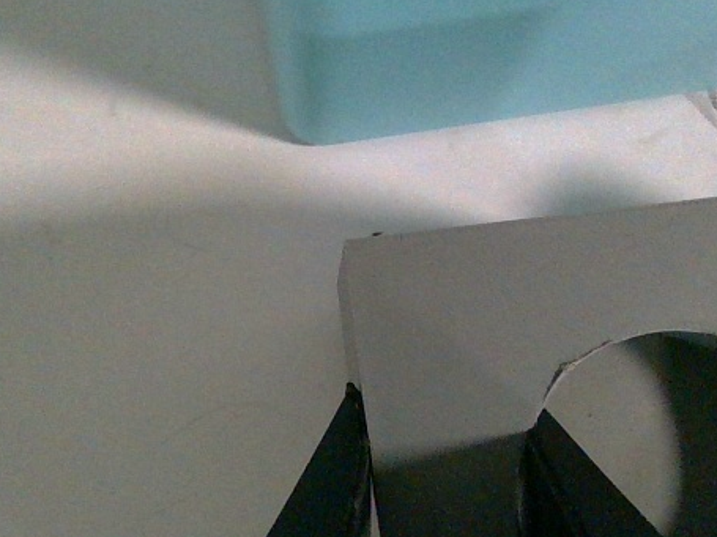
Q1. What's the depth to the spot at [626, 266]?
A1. I'd estimate 9.4 cm.

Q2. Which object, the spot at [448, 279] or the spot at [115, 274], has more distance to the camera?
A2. The spot at [115, 274] is deeper.

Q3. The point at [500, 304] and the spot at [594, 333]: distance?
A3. About 1.5 cm.

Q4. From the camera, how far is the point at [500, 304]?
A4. I'd estimate 9.1 cm.

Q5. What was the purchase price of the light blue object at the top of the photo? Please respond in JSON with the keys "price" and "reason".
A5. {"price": null, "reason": "The price cannot be determined from the photo."}

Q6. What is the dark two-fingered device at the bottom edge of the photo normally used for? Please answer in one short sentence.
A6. It is normally used for grasping and holding objects.

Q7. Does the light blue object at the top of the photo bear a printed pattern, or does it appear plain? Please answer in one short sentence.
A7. The visible part of it appears plain, with no printed pattern.

